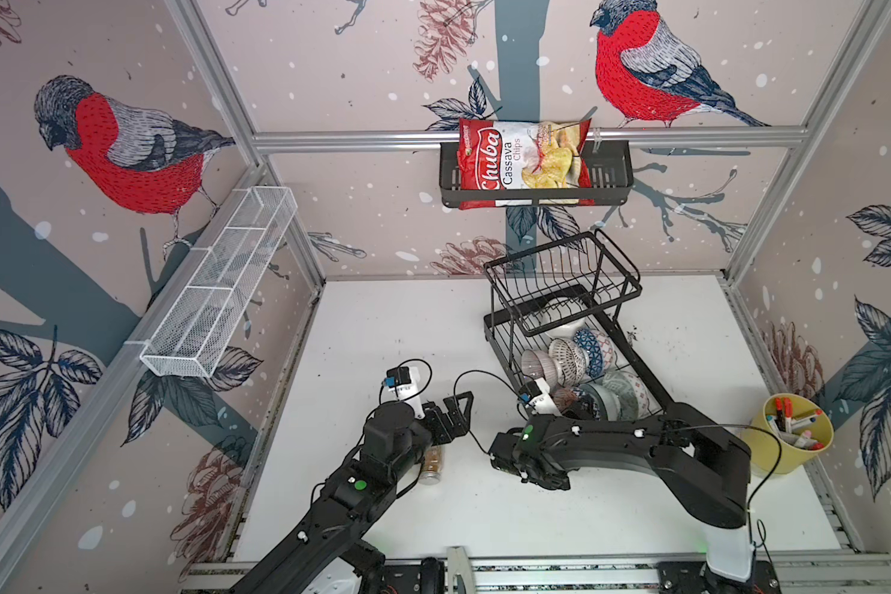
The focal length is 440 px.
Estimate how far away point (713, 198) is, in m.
1.09
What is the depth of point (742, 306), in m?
1.22
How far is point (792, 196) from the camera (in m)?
1.03
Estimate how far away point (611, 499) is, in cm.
84.6
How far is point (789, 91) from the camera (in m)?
0.90
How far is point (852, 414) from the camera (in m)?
0.85
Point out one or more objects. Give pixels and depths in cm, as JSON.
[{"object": "red cassava chips bag", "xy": [493, 154], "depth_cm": 88.9}]
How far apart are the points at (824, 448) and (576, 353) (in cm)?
46.2
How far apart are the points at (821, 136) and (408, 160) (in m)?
0.90
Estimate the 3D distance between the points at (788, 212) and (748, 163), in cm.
15.8
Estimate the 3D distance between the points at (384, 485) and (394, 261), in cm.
74.4
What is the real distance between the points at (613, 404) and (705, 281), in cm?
55.9
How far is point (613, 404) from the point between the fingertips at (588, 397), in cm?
7.4
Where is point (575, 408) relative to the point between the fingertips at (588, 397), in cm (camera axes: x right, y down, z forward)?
-4.1, -0.1, -9.3
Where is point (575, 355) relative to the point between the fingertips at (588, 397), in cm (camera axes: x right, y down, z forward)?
-1.2, -7.3, 8.3
